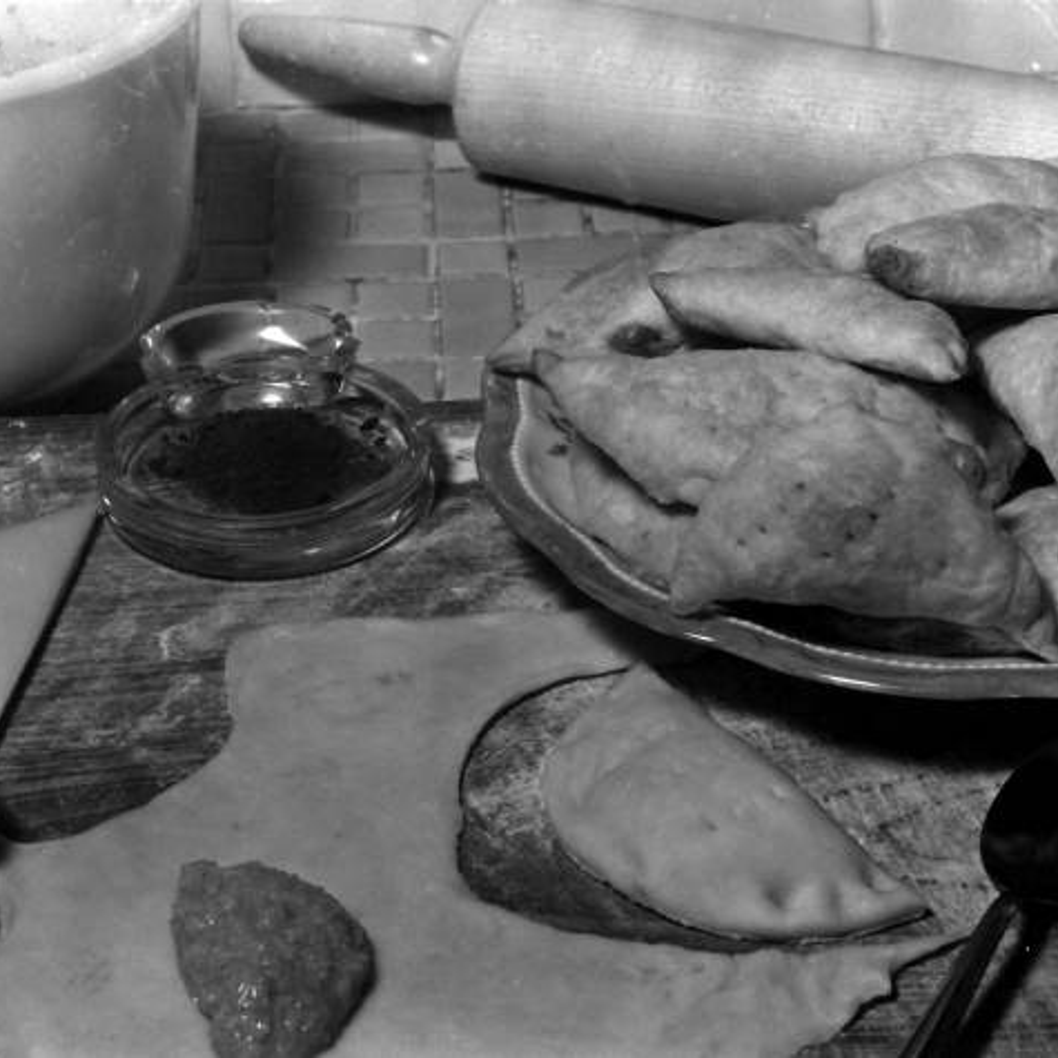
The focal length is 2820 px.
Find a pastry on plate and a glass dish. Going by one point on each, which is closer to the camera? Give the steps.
Pastry on plate: pixel (858, 533), depth ≈ 71.4 cm
Glass dish: pixel (263, 444), depth ≈ 88.0 cm
Comparison: 71.4 < 88.0
Closer to the camera: pastry on plate
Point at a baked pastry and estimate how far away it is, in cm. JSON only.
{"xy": [820, 319], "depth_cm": 75.7}
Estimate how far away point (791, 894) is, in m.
0.711
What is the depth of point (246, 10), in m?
1.243
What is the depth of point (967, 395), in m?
0.776
